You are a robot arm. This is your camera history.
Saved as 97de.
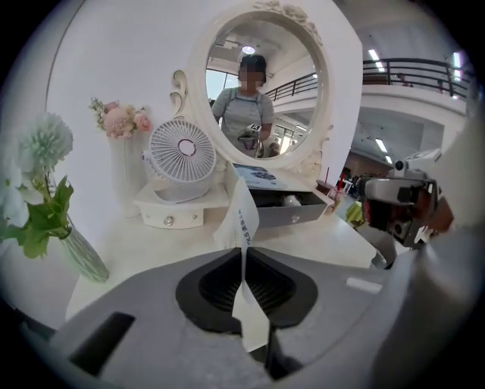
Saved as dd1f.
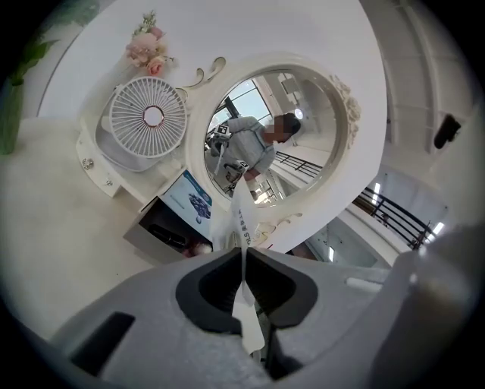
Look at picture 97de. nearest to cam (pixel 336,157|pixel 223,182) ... Pixel 223,182.
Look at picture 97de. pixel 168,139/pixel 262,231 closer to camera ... Pixel 168,139.
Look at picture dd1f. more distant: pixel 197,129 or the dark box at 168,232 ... Pixel 197,129.
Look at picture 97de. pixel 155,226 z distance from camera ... 0.271 m.
